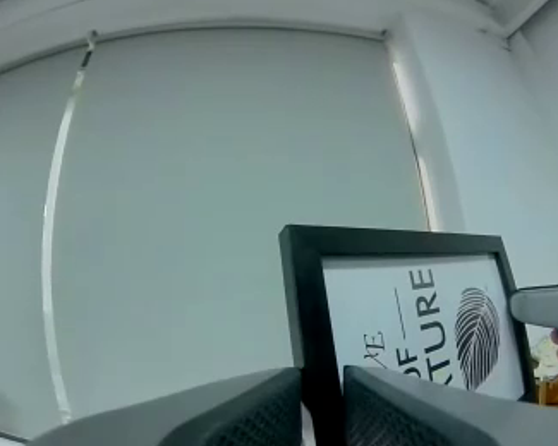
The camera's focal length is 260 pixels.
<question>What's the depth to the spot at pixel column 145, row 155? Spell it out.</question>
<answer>One hundred twenty-eight centimetres.</answer>
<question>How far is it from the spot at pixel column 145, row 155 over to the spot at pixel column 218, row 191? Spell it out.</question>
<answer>Forty-four centimetres.</answer>
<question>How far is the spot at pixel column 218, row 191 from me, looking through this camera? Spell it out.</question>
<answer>One hundred twenty-six centimetres.</answer>
